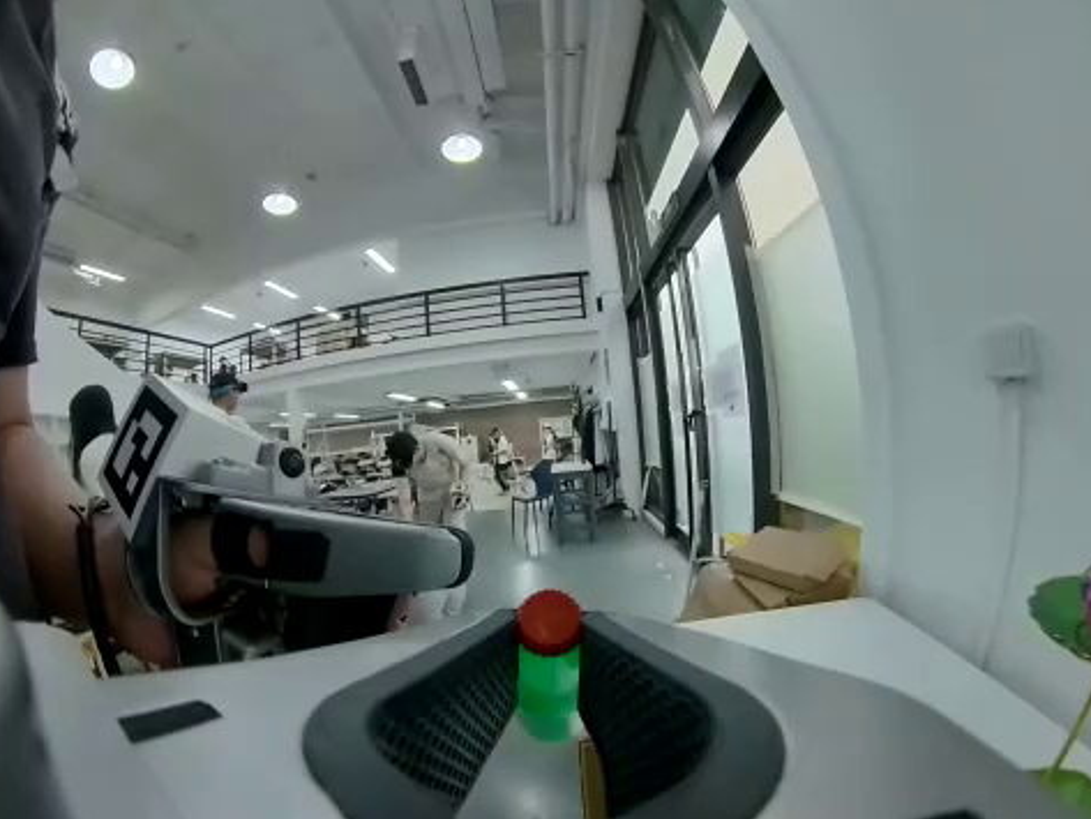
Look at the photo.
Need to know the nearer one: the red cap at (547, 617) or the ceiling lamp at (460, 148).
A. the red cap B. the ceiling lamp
A. the red cap
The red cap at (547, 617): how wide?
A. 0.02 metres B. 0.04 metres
A. 0.02 metres
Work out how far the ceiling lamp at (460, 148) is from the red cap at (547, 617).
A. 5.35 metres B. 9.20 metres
A. 5.35 metres
